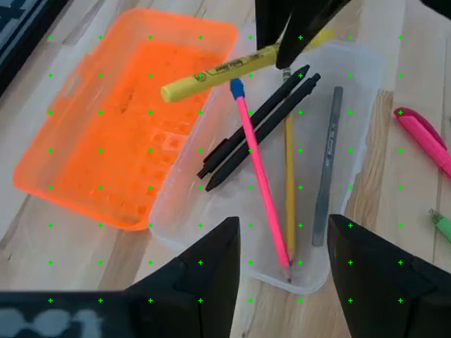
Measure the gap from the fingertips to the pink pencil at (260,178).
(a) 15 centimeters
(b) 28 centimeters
(a)
